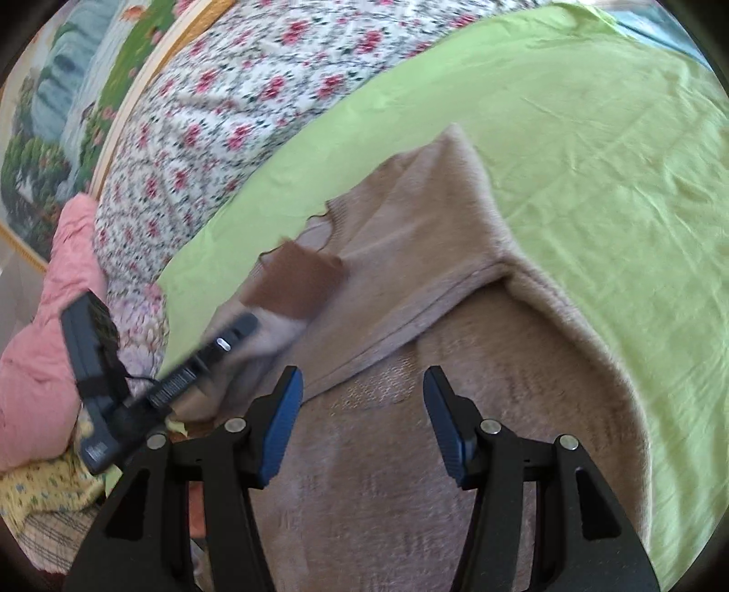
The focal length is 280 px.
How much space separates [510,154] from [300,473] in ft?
0.98

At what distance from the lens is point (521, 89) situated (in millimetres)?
209

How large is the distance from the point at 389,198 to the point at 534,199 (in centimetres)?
13.3

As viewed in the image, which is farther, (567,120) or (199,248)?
(199,248)

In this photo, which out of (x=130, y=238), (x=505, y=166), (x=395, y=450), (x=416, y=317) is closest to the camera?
(x=395, y=450)

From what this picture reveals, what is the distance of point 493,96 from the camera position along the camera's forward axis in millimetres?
233

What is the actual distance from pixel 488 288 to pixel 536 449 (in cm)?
9.3

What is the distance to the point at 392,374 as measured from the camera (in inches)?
6.44

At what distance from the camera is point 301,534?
0.15 meters

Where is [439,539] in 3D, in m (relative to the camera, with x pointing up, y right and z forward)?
(-0.111, 0.036, 0.093)

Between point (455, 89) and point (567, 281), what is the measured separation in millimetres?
321

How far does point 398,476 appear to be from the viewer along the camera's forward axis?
0.13 metres

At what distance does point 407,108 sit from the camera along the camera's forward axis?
12.99 inches

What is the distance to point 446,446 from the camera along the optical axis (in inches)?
3.15

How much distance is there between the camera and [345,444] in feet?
0.53

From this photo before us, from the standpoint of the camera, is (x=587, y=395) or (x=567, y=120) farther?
(x=567, y=120)

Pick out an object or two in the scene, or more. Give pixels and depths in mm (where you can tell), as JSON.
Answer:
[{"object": "sweater", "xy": [410, 255], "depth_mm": 202}, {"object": "green sheet", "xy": [592, 160]}, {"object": "floral quilt", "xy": [219, 119], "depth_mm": 370}]

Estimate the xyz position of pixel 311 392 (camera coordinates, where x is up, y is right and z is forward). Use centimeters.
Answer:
(-6.5, -3.7, 19.5)
